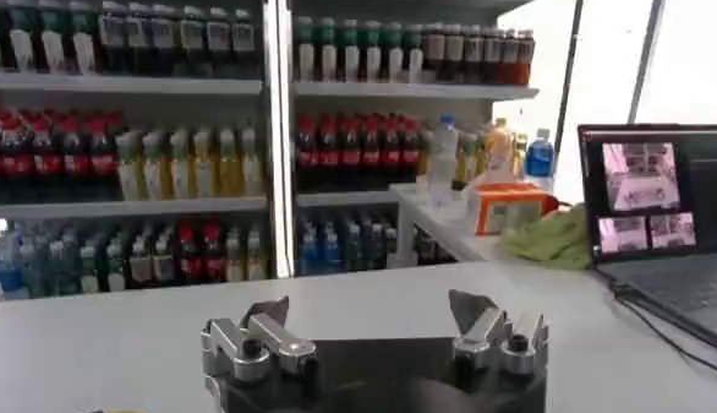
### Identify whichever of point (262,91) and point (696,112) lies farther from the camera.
point (696,112)

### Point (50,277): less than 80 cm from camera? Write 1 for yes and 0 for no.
0

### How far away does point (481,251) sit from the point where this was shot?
around 75 cm

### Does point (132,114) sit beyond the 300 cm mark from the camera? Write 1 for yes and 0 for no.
0

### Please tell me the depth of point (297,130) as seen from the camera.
around 132 cm

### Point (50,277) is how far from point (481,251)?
around 127 cm

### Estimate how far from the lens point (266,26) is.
around 115 cm

